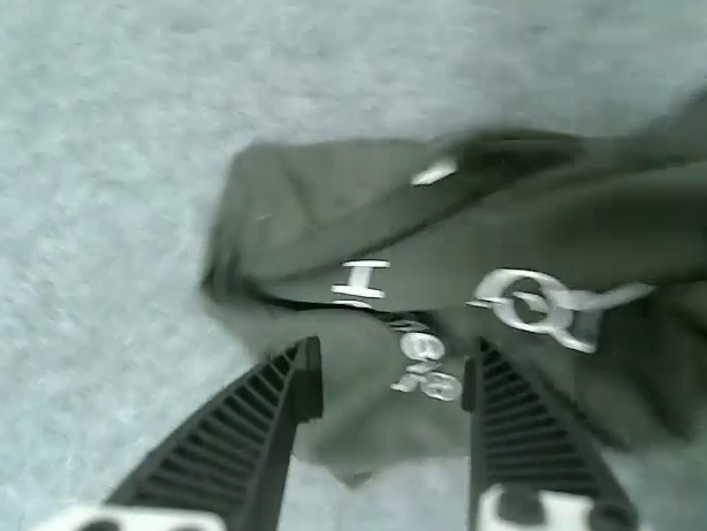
| estimated depth of the spot at pixel x=281, y=45 | 26 cm |
| the dark shirt at x=446, y=217 camera distance | 22 cm |
| distance from camera to the spot at pixel x=62, y=297 | 28 cm |
| Euclidean distance the spot at pixel x=185, y=482 to the dark shirt at x=446, y=217 | 16 cm |
| the spot at pixel x=196, y=330 → the spot at pixel x=62, y=297 length | 8 cm |
